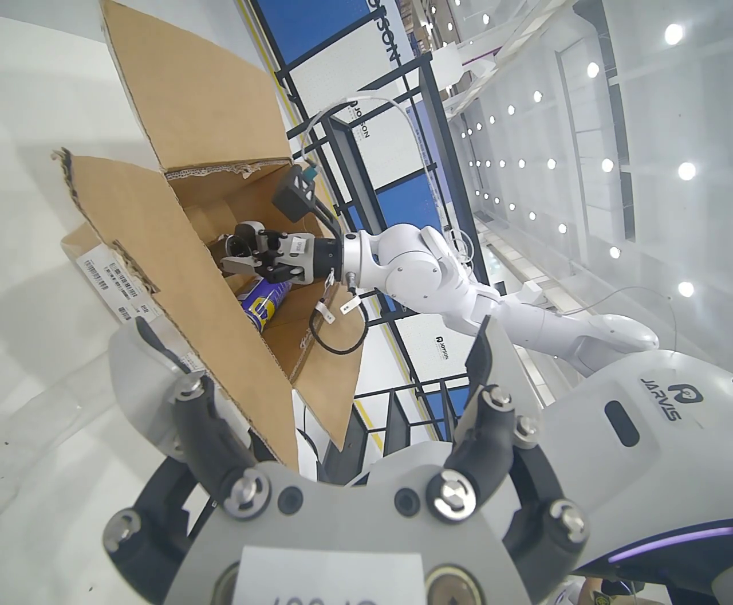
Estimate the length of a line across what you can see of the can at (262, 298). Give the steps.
Physical span ≈ 5.3 cm
Opposite edges: (248, 289), (276, 308)
Span in pixels = √((276 - 248)² + (308 - 289)²) = 34 px
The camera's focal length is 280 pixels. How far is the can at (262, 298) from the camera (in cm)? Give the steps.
Depth = focal length × physical span / span in pixels = 280 × 5.3 / 34 = 43.6 cm
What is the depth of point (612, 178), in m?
3.57
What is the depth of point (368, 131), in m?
2.75
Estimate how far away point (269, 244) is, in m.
0.39
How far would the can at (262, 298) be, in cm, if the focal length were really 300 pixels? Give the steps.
Depth = focal length × physical span / span in pixels = 300 × 5.3 / 34 = 46.8 cm
